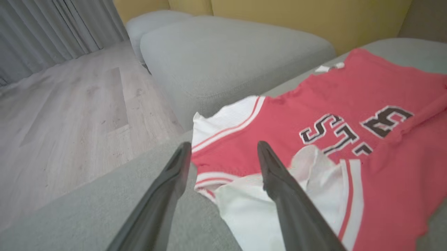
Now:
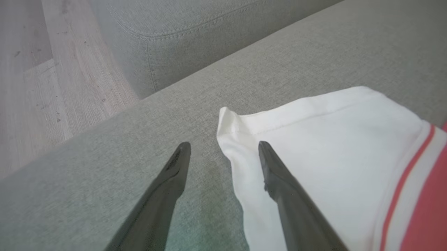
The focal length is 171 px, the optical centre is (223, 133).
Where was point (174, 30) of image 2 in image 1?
[217, 93]
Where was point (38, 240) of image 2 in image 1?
[157, 172]
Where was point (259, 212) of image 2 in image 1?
hidden
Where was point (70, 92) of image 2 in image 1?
[137, 145]
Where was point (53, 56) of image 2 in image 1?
[128, 123]
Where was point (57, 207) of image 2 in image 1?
[166, 160]
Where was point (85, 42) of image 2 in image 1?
[151, 113]
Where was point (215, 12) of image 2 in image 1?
[240, 82]
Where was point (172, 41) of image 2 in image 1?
[216, 99]
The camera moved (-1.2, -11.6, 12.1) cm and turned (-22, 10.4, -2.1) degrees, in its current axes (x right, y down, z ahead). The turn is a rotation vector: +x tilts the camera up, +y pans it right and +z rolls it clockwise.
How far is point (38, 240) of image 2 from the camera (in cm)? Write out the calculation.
In image 1: (157, 172)
Lens distortion: too large to triangulate
Depth: about 11.0 cm
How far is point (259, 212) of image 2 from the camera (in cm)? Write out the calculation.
In image 1: hidden, so can't triangulate
Depth: about 10.5 cm
